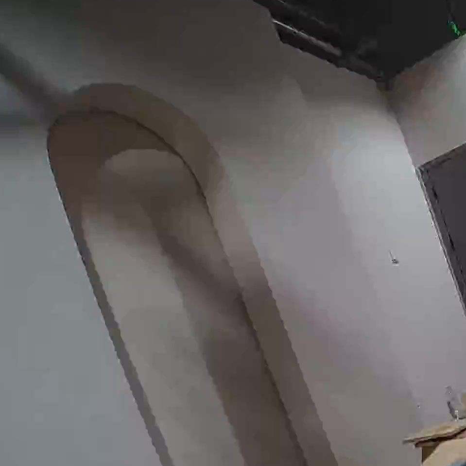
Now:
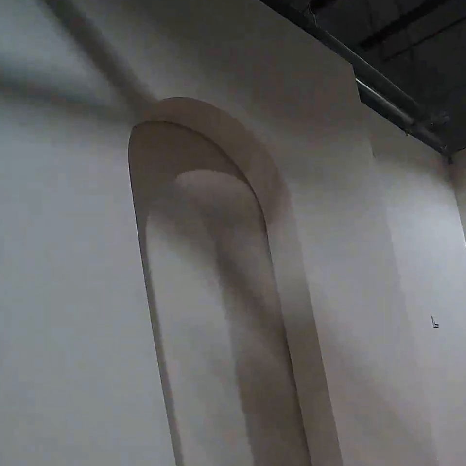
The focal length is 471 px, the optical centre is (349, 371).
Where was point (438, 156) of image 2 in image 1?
[374, 84]
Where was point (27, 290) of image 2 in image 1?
out of view
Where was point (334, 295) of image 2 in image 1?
[284, 254]
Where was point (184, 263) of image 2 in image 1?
[127, 250]
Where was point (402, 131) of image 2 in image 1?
[332, 66]
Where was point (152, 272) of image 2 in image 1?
[97, 267]
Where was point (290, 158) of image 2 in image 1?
[216, 121]
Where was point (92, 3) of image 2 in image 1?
out of view
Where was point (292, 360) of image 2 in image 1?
[254, 325]
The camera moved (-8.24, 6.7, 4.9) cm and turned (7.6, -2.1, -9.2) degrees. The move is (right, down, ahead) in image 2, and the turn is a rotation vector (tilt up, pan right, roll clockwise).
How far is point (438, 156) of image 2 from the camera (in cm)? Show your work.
Match in image 1: (374, 84)
Lens distortion: too large to triangulate
Estimated depth ≈ 437.1 cm
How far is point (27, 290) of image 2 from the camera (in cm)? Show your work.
Match in image 1: out of view, so can't triangulate
Estimated depth ≈ 114.0 cm
